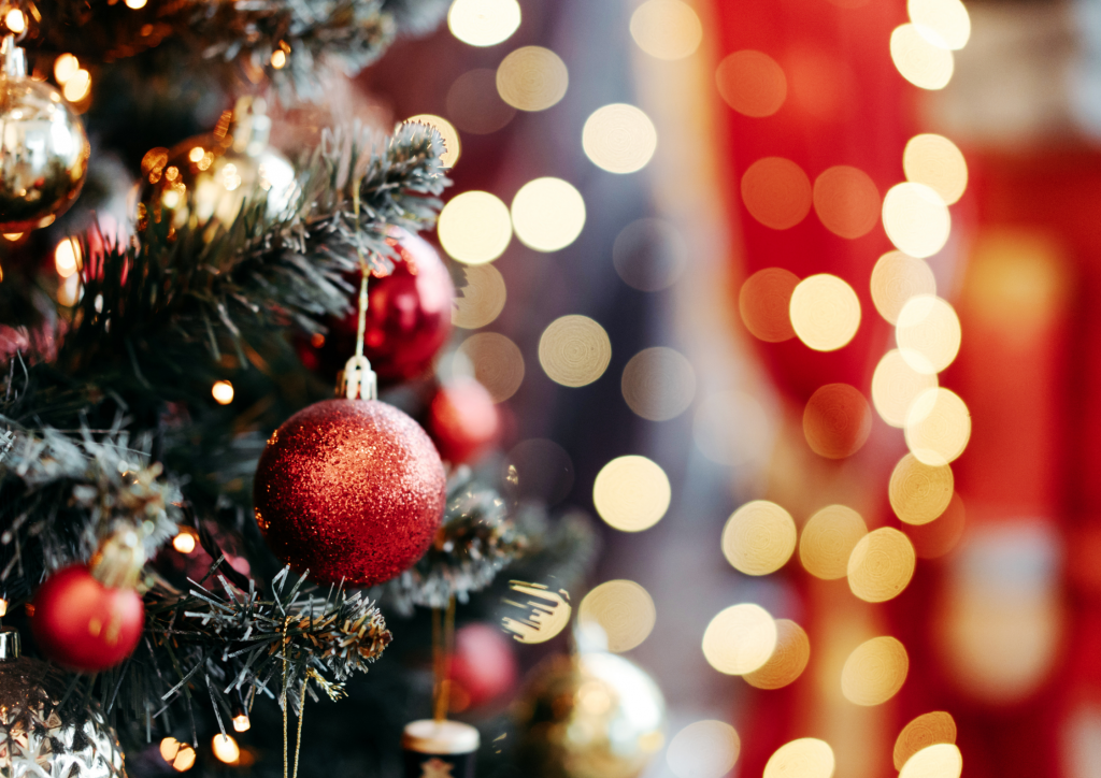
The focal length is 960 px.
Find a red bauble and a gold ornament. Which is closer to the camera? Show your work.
Red bauble: at (349, 492), depth ≈ 28.7 cm
Gold ornament: at (215, 175), depth ≈ 37.2 cm
Comparison: 28.7 < 37.2
Closer to the camera: red bauble
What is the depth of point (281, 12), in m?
0.352
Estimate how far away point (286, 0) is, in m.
0.346
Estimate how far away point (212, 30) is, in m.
0.362
